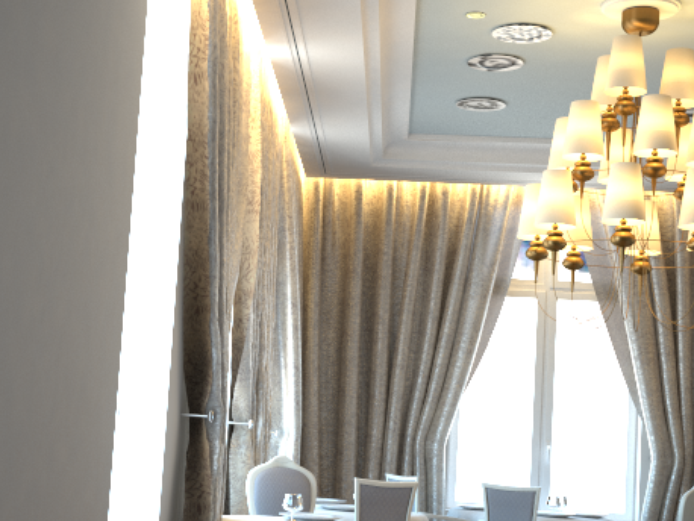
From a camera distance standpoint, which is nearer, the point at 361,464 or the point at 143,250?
the point at 143,250

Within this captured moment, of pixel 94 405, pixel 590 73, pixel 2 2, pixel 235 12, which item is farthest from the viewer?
pixel 590 73

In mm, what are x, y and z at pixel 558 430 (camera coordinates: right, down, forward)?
(3100, 2528, 20329)

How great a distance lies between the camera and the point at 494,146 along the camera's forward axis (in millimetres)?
13053

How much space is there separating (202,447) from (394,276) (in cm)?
643

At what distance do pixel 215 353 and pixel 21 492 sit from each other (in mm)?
3311

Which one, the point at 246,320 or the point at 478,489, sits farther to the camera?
the point at 478,489

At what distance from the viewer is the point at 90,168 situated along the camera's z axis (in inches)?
205

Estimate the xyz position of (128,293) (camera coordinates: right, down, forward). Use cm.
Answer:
(-122, 18, 740)

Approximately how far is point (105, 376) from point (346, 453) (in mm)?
7974

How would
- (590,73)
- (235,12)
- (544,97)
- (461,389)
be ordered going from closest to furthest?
(235,12) < (590,73) < (544,97) < (461,389)

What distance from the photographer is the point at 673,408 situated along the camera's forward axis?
13.4 meters

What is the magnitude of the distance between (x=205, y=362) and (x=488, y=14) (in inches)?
131

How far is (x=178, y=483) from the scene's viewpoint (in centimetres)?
783

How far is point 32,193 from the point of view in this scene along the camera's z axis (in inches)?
173

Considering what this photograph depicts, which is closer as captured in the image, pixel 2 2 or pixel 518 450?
pixel 2 2

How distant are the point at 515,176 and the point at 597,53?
3.31m

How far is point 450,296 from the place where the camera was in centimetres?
1370

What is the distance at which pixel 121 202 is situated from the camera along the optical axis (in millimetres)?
5842

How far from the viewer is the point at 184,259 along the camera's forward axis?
25.1 feet

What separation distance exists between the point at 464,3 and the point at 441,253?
4.91 metres

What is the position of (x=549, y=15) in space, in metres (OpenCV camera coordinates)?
(1.36, -1.66, 9.37)

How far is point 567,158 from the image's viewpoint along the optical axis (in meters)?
8.80
